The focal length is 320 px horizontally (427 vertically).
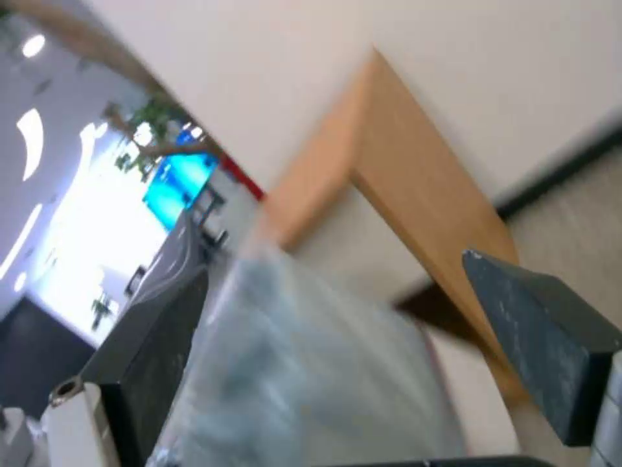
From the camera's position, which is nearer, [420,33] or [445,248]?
[445,248]

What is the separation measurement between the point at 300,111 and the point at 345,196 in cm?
39.9

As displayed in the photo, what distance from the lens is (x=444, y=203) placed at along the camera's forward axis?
0.506 meters

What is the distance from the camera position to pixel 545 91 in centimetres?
61.3

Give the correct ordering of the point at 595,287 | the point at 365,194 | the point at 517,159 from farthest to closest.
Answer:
the point at 517,159, the point at 595,287, the point at 365,194

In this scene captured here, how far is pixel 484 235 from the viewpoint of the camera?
0.580m

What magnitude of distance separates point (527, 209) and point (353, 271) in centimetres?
51.5

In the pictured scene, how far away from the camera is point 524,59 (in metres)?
0.593

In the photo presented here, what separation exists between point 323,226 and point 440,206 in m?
0.198

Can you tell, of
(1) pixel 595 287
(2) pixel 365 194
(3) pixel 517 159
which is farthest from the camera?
(3) pixel 517 159

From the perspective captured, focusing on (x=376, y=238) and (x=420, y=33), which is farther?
(x=420, y=33)

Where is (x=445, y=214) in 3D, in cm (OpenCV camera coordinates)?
(21.0, -2.6, 49.1)

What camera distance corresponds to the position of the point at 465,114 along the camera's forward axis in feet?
2.177

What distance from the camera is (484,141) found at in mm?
685

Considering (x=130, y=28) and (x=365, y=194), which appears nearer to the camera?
(x=365, y=194)

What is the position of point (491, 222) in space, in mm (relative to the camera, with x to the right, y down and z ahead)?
(372, -23, 646)

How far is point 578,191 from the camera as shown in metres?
0.650

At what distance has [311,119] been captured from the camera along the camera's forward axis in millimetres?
741

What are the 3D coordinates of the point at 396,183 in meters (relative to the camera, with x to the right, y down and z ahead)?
(0.114, -0.053, 0.419)

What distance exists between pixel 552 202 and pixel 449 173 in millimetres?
293

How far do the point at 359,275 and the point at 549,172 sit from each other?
52.5 centimetres

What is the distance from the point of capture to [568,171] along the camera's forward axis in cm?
67.3

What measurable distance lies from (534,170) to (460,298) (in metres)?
0.441
